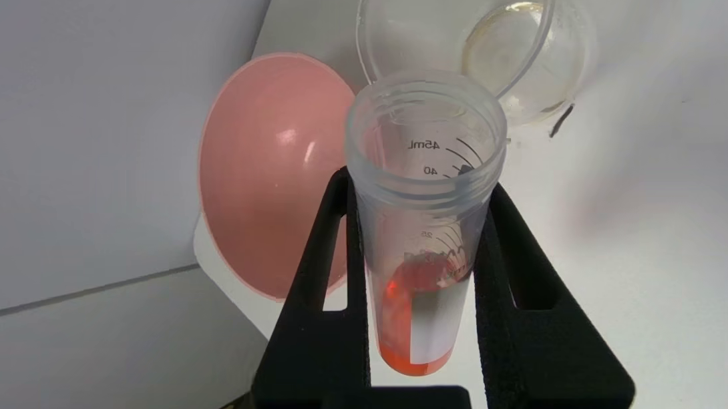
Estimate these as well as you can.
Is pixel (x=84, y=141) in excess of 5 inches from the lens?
yep
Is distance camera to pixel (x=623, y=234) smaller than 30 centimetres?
yep
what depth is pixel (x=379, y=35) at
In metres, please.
~0.192 metres
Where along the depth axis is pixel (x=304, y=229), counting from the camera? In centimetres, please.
~32.4 centimetres
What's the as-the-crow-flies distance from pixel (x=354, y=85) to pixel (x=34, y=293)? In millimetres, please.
~289 millimetres
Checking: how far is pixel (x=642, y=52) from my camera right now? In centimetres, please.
~21.4 centimetres
